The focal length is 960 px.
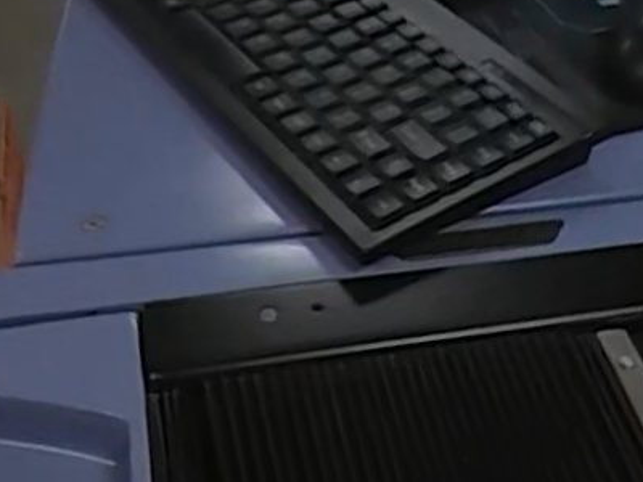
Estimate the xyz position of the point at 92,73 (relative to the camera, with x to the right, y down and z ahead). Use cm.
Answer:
(-17.3, -12.7, 73.2)

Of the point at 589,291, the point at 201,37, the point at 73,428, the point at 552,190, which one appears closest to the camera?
the point at 73,428

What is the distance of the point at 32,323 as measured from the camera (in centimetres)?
38.9

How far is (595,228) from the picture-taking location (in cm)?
43.9

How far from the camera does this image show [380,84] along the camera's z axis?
473mm

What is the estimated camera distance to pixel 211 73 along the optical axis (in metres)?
0.492

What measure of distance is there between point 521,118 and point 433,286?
104 millimetres

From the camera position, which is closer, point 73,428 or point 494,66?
point 73,428

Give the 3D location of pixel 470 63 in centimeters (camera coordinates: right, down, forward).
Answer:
(7.6, -9.1, 48.5)

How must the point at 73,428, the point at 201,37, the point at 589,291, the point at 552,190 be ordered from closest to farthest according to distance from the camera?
the point at 73,428 → the point at 589,291 → the point at 552,190 → the point at 201,37

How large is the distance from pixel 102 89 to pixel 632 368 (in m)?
0.501

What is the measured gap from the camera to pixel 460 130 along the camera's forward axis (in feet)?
1.465

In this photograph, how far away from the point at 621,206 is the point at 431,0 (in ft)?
0.526

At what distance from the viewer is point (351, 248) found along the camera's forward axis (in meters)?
0.416

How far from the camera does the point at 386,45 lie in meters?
0.498

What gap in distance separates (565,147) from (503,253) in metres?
0.067

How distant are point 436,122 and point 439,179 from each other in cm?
4.2

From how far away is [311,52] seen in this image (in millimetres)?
493

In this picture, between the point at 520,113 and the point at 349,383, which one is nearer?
the point at 349,383

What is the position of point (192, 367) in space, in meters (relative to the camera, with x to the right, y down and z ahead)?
(-0.050, 0.048, 0.374)

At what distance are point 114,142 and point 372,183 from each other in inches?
17.36

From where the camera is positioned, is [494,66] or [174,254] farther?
[494,66]

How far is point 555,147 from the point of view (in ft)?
1.472
